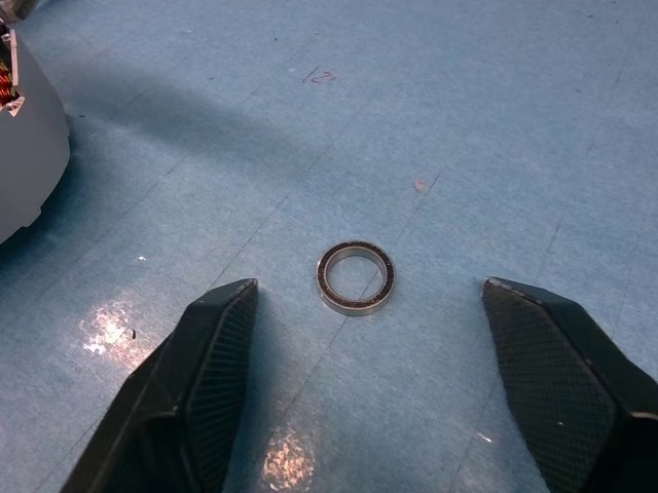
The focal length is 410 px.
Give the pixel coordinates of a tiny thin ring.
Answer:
(357, 275)

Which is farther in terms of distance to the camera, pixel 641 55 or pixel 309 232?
pixel 641 55

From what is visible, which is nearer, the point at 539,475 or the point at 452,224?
the point at 539,475

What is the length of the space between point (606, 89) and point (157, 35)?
7.29 inches

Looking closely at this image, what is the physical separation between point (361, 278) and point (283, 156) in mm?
52

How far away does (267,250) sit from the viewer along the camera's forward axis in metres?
0.12

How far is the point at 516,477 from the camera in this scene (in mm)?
83

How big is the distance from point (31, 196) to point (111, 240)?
23 millimetres

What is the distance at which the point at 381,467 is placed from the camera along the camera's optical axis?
0.283 ft

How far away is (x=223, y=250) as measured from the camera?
117 mm

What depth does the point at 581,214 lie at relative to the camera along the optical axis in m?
0.12

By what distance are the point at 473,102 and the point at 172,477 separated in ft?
0.48

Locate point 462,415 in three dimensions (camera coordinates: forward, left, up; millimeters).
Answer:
(91, -31, -38)

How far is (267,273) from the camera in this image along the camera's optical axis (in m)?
0.11

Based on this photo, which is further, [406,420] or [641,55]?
[641,55]

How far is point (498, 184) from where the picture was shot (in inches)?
4.99

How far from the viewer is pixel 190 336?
72 millimetres

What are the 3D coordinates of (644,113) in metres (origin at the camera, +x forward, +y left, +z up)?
(0.143, -0.115, 0.048)
